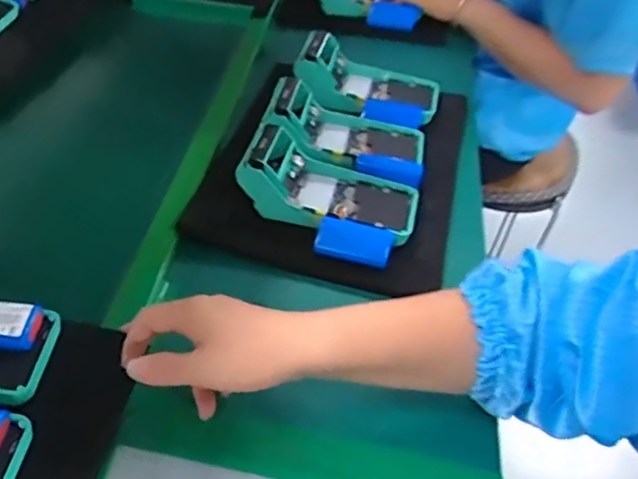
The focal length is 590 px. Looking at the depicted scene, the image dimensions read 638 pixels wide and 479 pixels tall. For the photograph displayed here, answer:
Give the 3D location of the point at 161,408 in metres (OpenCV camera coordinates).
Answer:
(-0.119, 0.127, 0.438)

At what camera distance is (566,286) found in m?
0.382

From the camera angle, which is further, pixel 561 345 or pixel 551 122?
pixel 551 122

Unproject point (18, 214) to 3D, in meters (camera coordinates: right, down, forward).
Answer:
(-0.377, -0.031, 0.716)

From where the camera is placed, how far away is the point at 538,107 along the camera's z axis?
36.82 inches

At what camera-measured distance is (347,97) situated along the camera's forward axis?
709 mm

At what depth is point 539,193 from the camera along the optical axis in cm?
110.2

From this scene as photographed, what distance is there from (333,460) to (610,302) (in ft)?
0.692

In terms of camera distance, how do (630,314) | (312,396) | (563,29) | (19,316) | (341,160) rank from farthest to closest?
(563,29) → (341,160) → (312,396) → (19,316) → (630,314)

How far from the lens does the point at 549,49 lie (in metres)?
0.827

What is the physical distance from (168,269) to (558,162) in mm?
923

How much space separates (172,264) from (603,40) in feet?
2.307

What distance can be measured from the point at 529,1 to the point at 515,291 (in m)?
0.574

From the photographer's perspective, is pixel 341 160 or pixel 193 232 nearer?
pixel 193 232

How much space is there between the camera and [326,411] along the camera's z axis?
456mm

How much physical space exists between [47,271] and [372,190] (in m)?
0.432

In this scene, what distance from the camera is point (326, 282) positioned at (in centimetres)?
54.4

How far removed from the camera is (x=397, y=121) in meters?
0.678

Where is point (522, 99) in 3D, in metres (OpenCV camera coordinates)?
(0.306, -0.212, 0.923)

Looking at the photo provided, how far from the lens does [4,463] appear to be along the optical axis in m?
0.354

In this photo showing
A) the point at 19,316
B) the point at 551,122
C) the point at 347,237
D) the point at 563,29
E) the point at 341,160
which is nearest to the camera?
the point at 19,316

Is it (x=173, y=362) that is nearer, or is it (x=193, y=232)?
(x=173, y=362)

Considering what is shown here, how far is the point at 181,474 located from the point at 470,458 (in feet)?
0.680
